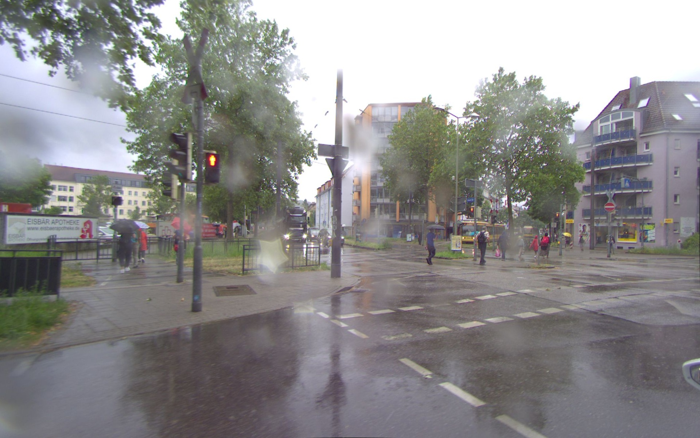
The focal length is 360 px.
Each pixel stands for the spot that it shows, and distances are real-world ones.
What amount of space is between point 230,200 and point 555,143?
2695 cm

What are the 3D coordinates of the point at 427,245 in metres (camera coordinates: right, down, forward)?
(3.31, 1.02, 15.98)

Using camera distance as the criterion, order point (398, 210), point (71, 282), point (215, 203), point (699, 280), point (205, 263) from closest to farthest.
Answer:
point (71, 282), point (205, 263), point (699, 280), point (215, 203), point (398, 210)

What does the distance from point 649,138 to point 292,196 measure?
3920 centimetres

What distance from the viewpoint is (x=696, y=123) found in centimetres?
3711

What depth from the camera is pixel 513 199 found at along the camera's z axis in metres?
31.3

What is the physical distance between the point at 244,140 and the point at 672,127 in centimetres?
4250

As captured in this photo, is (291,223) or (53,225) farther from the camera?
(291,223)

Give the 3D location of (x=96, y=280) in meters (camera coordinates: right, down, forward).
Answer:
(-7.19, 1.57, 10.06)

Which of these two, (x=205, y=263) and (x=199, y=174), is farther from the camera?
(x=205, y=263)

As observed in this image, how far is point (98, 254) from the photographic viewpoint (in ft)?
54.4

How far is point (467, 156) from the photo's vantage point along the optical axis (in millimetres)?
32626

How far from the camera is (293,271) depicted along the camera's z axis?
12716 mm

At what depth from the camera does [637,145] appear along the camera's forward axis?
39111 millimetres

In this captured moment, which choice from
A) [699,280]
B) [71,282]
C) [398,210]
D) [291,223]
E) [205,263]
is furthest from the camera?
[398,210]

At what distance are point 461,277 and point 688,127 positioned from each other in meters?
42.6

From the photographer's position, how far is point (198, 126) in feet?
21.7

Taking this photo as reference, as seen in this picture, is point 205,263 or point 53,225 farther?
point 53,225

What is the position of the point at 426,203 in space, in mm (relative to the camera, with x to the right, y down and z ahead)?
(12707, -3098, 61966)

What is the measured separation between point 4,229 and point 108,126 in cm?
649

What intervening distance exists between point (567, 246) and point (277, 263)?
36.1 m

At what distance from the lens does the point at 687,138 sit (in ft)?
123

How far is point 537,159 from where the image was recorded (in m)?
33.5
